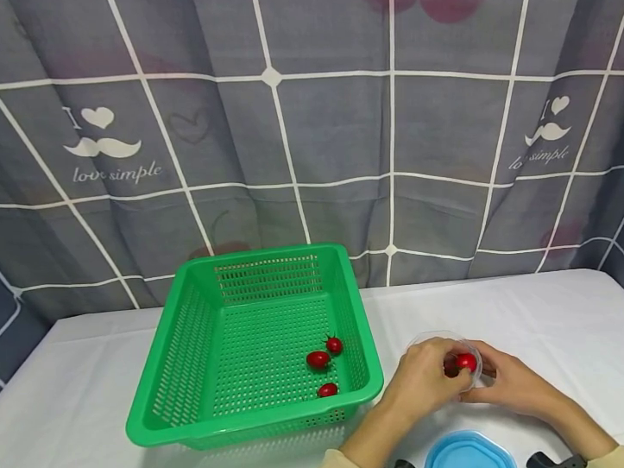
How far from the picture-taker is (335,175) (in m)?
0.616

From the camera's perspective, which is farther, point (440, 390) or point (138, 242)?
point (138, 242)

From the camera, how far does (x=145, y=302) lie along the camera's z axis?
78.1 cm

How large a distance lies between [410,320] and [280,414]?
0.307m

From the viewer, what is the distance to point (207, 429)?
415 millimetres

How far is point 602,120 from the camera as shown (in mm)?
531

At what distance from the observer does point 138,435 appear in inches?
16.52

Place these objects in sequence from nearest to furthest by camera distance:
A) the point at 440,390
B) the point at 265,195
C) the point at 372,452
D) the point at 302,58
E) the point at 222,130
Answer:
1. the point at 372,452
2. the point at 440,390
3. the point at 302,58
4. the point at 222,130
5. the point at 265,195

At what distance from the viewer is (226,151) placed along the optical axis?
0.602 meters

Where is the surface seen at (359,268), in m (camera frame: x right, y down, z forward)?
(0.088, 0.073, 0.740)

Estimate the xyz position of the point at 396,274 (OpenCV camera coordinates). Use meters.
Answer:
(0.158, 0.084, 0.737)

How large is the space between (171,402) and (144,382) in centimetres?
4.0

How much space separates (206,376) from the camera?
0.593m

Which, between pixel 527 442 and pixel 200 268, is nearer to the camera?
pixel 527 442

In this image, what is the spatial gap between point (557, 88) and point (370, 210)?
336 mm

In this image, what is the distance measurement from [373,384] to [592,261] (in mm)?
581

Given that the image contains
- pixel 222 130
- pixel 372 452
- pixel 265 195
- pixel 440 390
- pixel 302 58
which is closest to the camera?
pixel 372 452

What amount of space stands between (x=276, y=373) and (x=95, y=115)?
1.424 feet

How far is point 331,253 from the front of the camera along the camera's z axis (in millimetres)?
692

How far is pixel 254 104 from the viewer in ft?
1.810

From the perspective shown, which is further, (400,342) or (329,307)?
(329,307)

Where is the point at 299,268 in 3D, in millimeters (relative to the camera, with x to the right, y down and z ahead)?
(-20, 67, 716)

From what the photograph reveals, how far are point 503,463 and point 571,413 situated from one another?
0.102 metres
